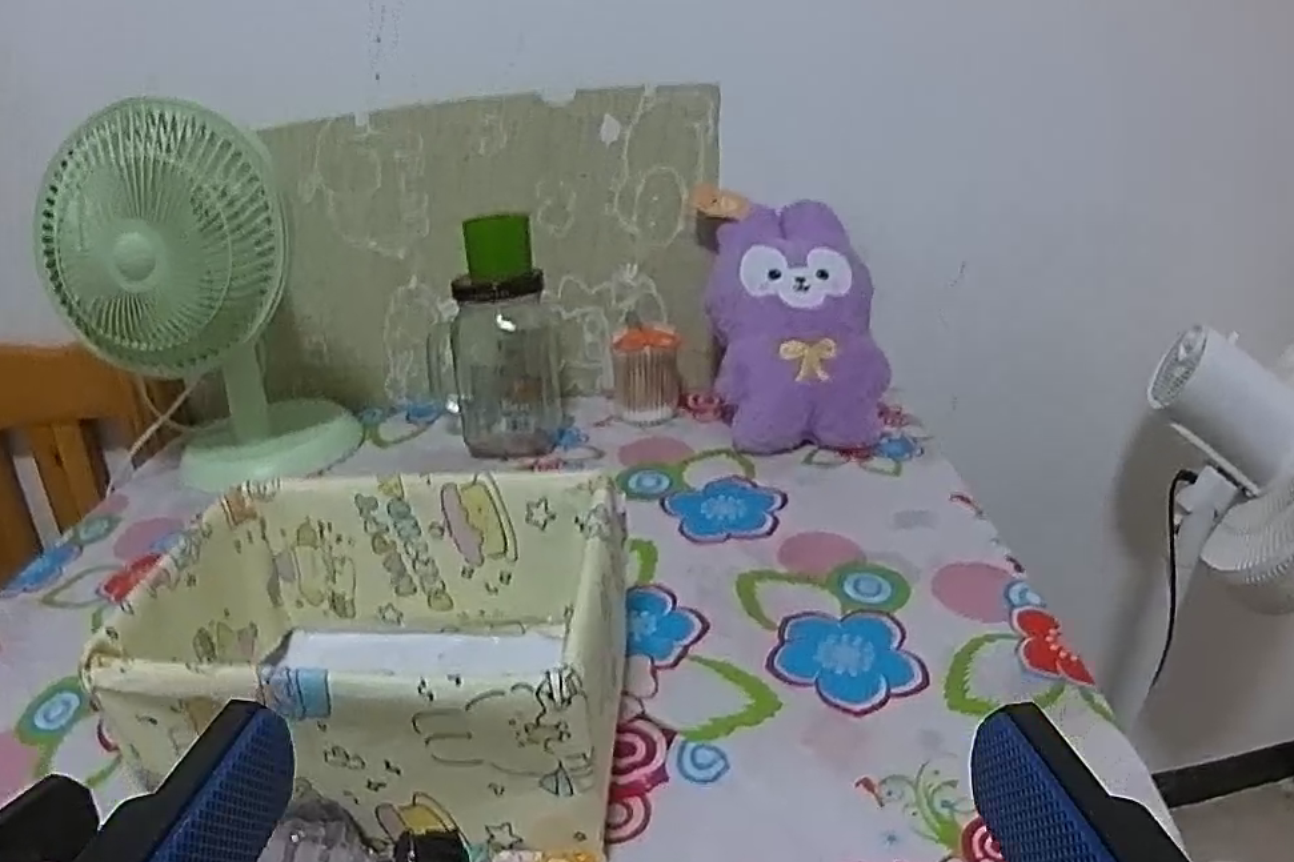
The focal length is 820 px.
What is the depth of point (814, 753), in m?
0.34
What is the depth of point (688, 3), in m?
0.63
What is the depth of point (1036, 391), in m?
0.77
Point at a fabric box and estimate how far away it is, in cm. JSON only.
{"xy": [507, 762], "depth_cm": 26.3}
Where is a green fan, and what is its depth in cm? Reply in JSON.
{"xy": [159, 203], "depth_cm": 48.3}
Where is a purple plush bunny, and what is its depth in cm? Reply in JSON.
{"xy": [788, 299], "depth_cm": 62.7}
